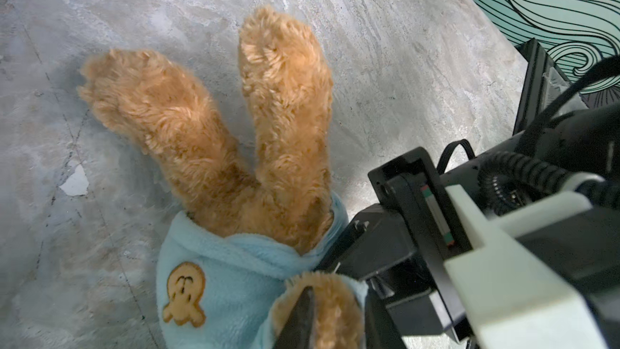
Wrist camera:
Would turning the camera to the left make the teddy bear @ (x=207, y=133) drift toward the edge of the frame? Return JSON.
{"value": "no"}

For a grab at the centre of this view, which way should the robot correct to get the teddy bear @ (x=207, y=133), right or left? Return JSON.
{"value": "left"}

